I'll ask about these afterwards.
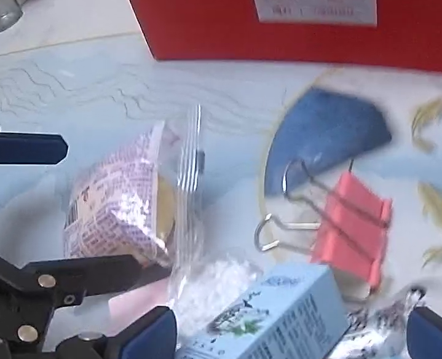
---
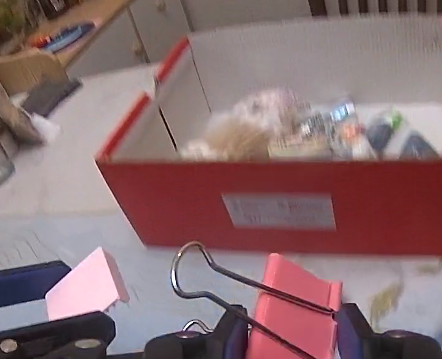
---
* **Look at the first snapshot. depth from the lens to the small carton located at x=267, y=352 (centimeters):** 13.7
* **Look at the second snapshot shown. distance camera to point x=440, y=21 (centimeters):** 38.6
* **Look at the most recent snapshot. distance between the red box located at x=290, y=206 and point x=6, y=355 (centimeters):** 22.2
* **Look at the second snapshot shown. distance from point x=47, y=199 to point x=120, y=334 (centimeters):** 24.0
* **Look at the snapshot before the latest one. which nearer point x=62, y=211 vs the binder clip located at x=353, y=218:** binder clip located at x=353, y=218
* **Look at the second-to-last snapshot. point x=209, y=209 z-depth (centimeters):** 26.0
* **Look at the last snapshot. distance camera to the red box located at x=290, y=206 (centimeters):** 32.1
